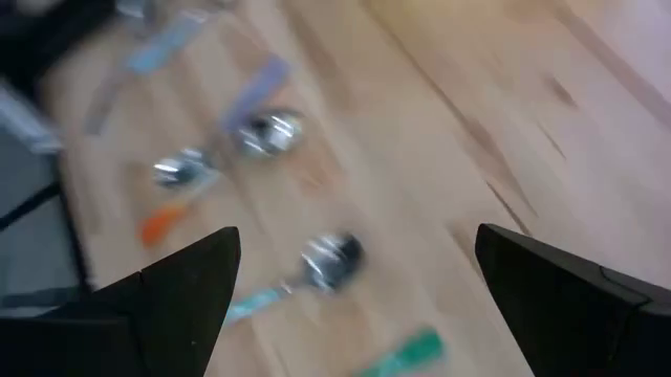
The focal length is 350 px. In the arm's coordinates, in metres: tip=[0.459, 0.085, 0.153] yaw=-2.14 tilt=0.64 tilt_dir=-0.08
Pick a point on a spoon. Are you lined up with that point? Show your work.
Spoon: pixel (333, 254)
Spot straight below the gripper: (419, 252)
Error right in the image ~ -0.062 m
Error up in the image ~ -0.002 m
Image right, in the arm's axes = (cos(yaw), sin(yaw)) = (cos(-2.14), sin(-2.14)) = (-0.539, -0.842)
Image up, in the arm's axes = (-sin(yaw), cos(yaw)) = (0.842, -0.539)
Move = error right * image right + error up * image up = -0.062 * (-0.539, -0.842) + (-0.002) * (0.842, -0.539) = (0.032, 0.053) m
Target = tip + move = (0.459, 0.085) + (0.032, 0.053) = (0.491, 0.138) m
Distance to move = sqrt(0.032**2 + 0.053**2) = 0.062 m
Lined up (within 0.02 m)? 0.062 >= 0.02, so no
